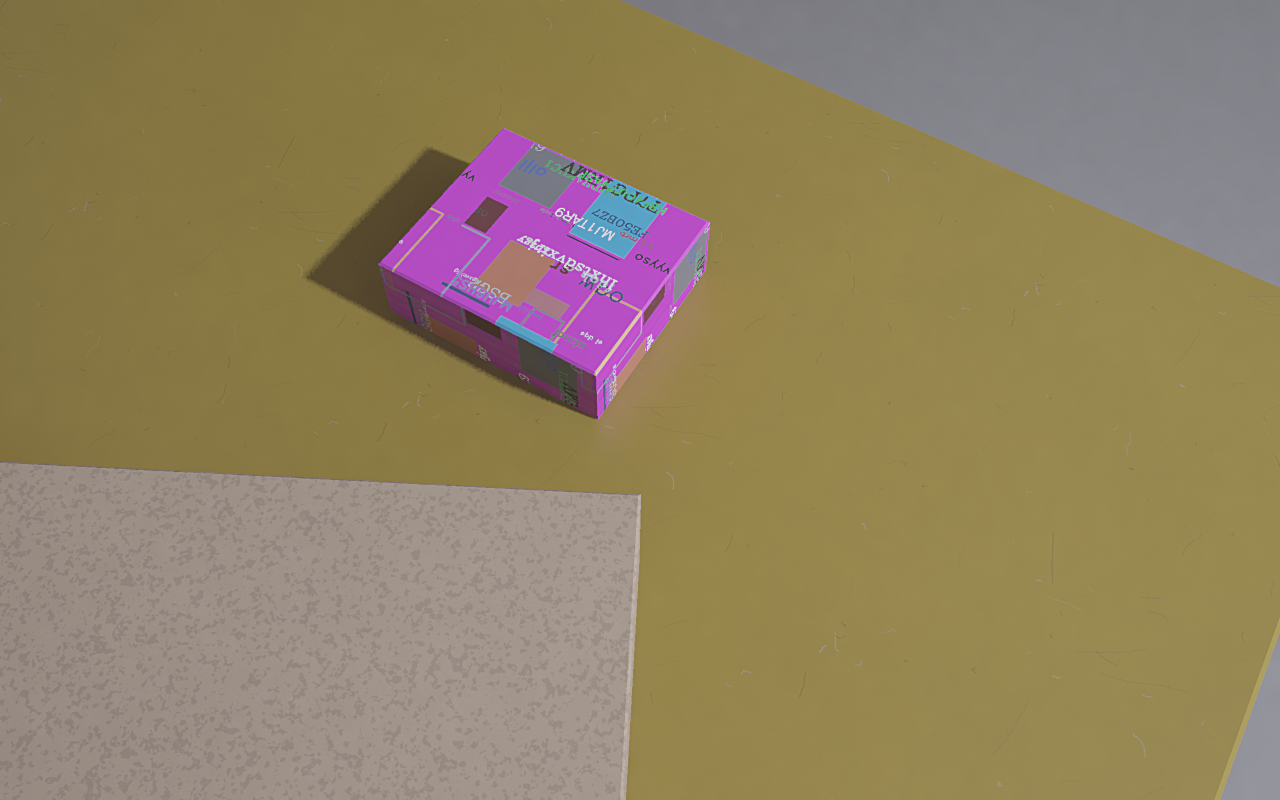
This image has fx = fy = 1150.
The box at (x=547, y=270) sits 15.1 inches from the camera.
The z-distance from the camera to the point at (x=644, y=37) is 19.2 inches.
Looking through the camera, the point at (x=79, y=461) is about 14.8 inches away.
From where the picture was taken, the point at (x=1011, y=605) is about 13.9 inches away.
In the depth comparison of the point at (x=87, y=273) and the point at (x=501, y=624), the closer one is the point at (x=501, y=624).
In camera coordinates, the point at (x=577, y=638) has a depth of 11.8 inches.
The actual distance between the box at (x=547, y=270) and the point at (x=1011, y=605) is close to 7.2 inches.
